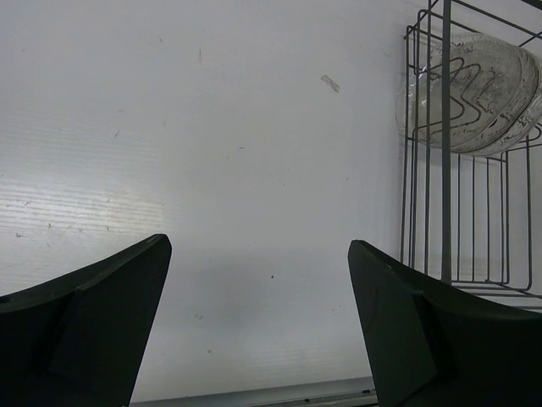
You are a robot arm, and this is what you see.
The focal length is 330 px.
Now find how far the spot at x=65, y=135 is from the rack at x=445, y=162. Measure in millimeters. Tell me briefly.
The distance is about 400 millimetres.

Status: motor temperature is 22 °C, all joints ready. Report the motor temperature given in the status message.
The motor temperature is 22 °C.

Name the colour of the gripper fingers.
Black

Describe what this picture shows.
Two dark gripper fingers reach over a mostly bare, slightly marked pale surface, with a wire rack holding a clear, round, ridged item at the right.

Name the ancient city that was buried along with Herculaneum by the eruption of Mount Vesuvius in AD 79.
Pompeii

